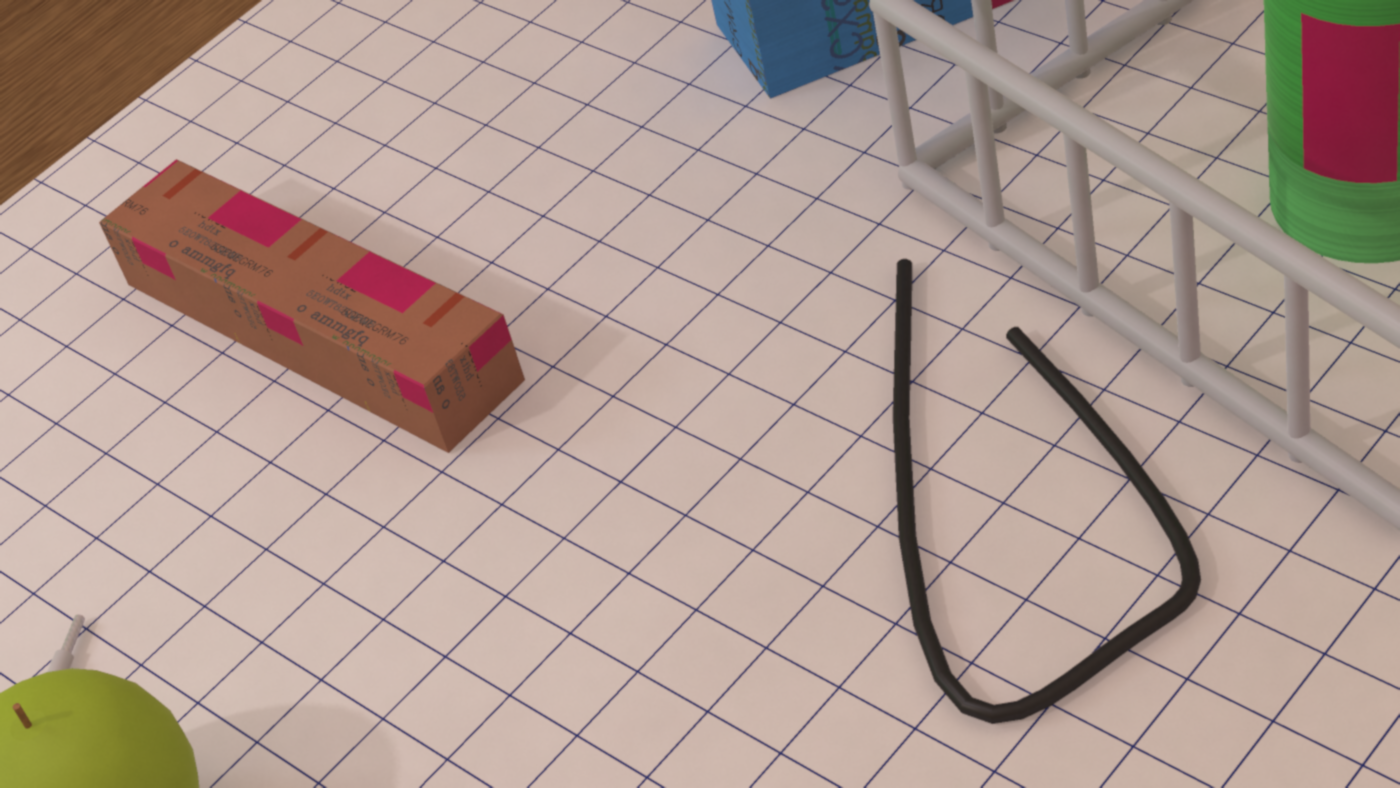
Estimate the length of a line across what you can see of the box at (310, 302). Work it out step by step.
True size ≈ 5.6 cm
Edges: (279, 363), (344, 239)
Size in pixels = √((344 - 279)² + (363 - 239)²) = 140 px
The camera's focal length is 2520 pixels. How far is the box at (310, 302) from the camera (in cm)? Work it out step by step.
Depth = focal length · true size / size in pixels = 2520 · 5.6 / 140 = 100.8 cm
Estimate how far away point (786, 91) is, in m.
1.068
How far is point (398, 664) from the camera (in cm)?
88.7
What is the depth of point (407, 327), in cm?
95.3
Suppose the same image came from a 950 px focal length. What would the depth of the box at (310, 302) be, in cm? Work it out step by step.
Depth = focal length · true size / size in pixels = 950 · 5.6 / 140 = 38.0 cm
